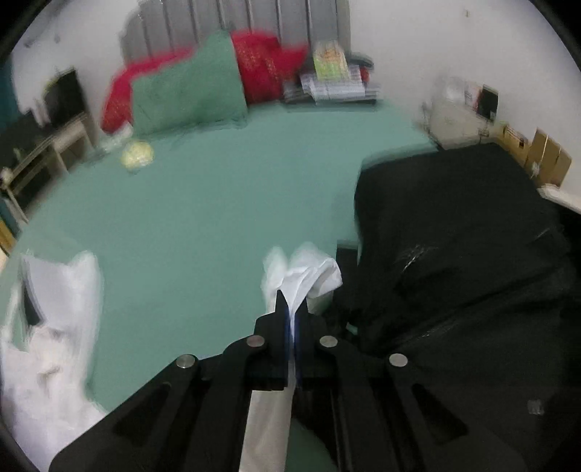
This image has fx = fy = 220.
**Give me the range from the camera to the spot at pixel (149,158).
(A) 31.4 cm
(B) 50.7 cm**
B

**Which is farther out, the spot at pixel (263,139) or the spot at pixel (115,220)?
(A) the spot at pixel (263,139)
(B) the spot at pixel (115,220)**
A

**Say the depth of the spot at pixel (340,159).
(A) 41.2 cm
(B) 78.3 cm
(C) 148.7 cm**
A

**So which is further, the spot at pixel (413,303) or the spot at pixel (250,93)?
(A) the spot at pixel (250,93)
(B) the spot at pixel (413,303)**
A

